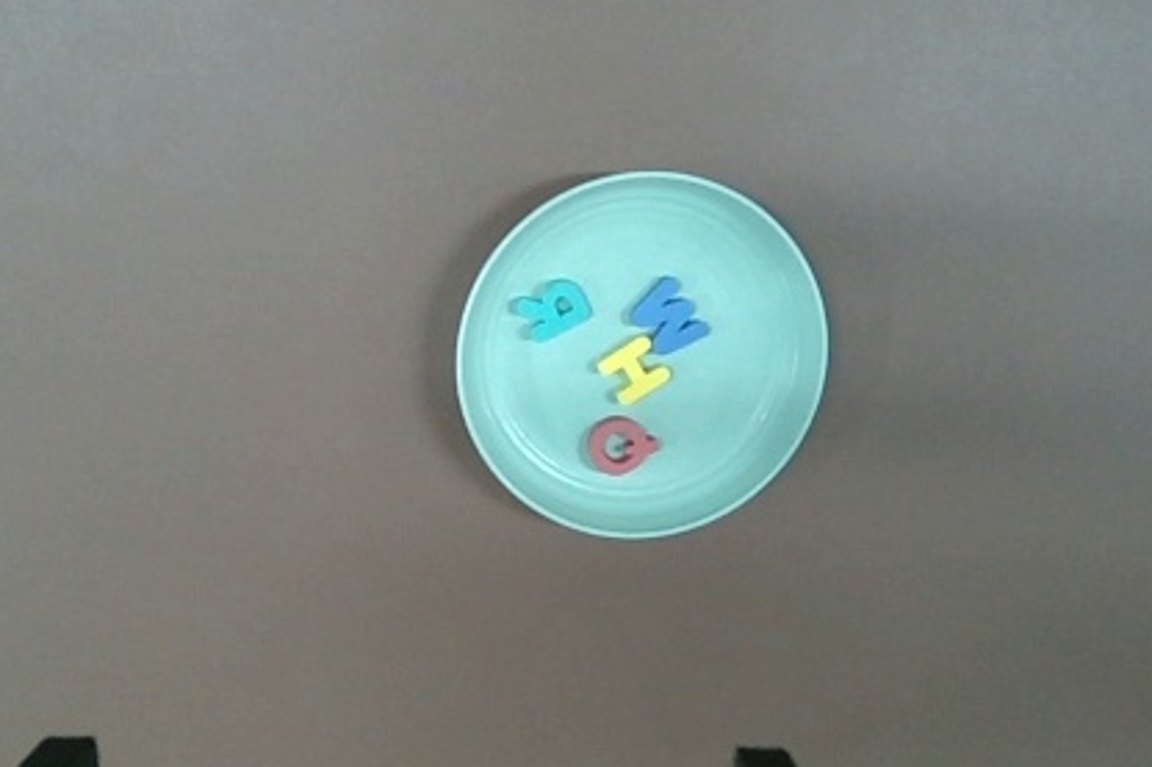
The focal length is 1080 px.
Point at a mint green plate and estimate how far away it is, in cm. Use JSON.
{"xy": [729, 422], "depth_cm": 60.4}
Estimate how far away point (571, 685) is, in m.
0.65
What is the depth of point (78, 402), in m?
0.58
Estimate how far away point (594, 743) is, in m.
0.66
